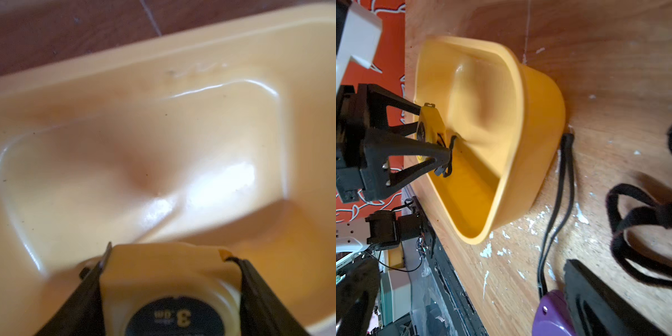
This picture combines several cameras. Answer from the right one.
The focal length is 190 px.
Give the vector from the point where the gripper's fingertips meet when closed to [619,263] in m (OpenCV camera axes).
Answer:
(0.084, 0.005, 0.033)

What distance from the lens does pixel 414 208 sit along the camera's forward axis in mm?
546

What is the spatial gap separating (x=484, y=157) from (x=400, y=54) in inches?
23.29

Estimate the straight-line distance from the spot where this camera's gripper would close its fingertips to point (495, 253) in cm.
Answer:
17.1

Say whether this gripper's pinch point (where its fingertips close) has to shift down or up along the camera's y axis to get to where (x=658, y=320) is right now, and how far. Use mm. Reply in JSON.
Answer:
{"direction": "down", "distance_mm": 38}

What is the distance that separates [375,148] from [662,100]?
19.3 cm

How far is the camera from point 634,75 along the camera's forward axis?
0.131 m

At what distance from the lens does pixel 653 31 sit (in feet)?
0.404

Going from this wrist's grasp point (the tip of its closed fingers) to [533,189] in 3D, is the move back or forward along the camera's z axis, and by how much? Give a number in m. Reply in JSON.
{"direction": "forward", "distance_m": 0.080}

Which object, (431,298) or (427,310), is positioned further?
(427,310)

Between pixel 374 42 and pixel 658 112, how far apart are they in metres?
0.186

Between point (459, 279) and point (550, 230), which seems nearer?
point (550, 230)

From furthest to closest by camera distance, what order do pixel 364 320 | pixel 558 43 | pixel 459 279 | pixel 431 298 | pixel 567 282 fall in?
pixel 431 298
pixel 459 279
pixel 558 43
pixel 567 282
pixel 364 320

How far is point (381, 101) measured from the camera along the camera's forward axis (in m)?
0.175

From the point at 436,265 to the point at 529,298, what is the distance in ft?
1.011

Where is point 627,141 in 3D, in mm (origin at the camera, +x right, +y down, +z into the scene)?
(79, -17, 137)

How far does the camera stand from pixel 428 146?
0.167 metres

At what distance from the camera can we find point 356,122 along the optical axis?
0.139 metres

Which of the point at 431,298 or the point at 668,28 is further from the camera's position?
the point at 431,298

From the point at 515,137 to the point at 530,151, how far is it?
24mm

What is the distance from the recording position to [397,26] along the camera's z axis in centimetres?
56.9

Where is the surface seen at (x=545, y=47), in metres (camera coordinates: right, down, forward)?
(0.036, -0.101, 0.177)

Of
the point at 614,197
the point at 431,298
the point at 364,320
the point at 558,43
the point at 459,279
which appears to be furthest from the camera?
the point at 431,298

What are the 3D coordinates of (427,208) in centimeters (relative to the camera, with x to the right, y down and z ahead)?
(-20.3, 10.1, 47.3)

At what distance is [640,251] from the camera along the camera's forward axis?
13.8cm

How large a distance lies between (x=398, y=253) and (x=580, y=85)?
2.956ft

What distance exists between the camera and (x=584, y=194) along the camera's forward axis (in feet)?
0.527
